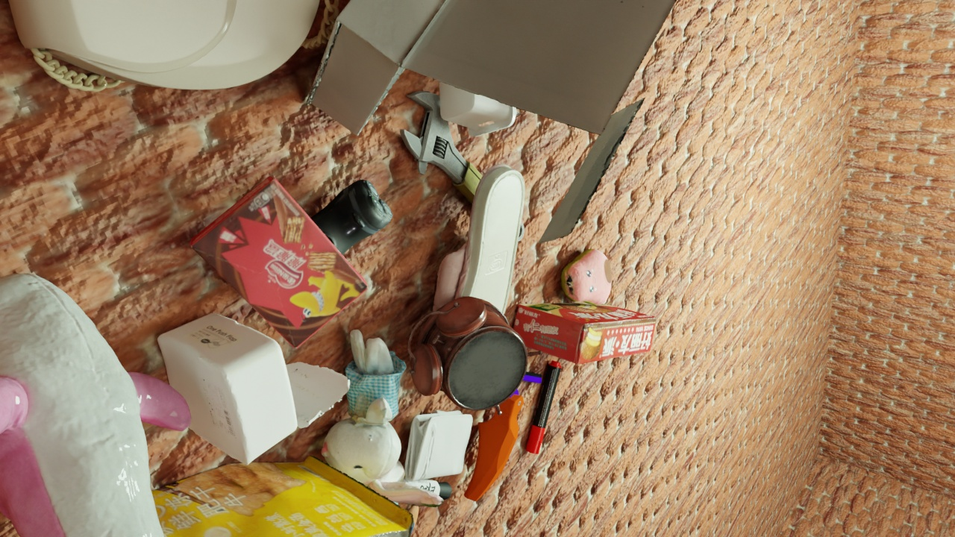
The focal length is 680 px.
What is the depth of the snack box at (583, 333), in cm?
102.5
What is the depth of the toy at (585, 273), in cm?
105.3
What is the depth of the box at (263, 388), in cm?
60.0
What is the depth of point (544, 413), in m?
1.052
